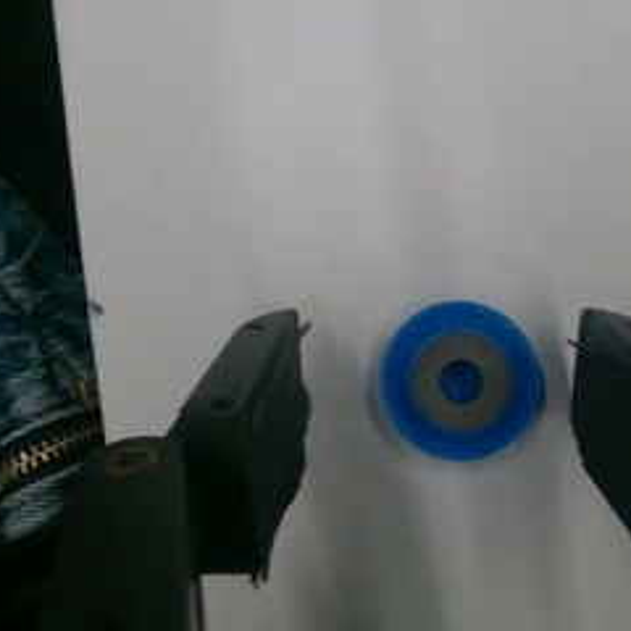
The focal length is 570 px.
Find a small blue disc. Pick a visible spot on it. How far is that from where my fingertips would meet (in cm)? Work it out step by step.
Where the fingertips would meet: pixel (433, 348), depth ≈ 11.2 cm
Small blue disc: pixel (461, 366), depth ≈ 10.7 cm
Forward = object depth - fingertip depth = 10.7 - 11.2 = -0.5 cm
Right of the fingertips ≈ 0.5 cm
Down from the fingertips ≈ 0.3 cm
Straight-line distance = sqrt(forward^2 + right^2 + down^2) = sqrt((-0.5)^2 + 0.5^2 + 0.3^2) = 0.8 cm
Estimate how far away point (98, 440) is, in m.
0.15
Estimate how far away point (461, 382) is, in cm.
10.7
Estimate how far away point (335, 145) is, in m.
0.12
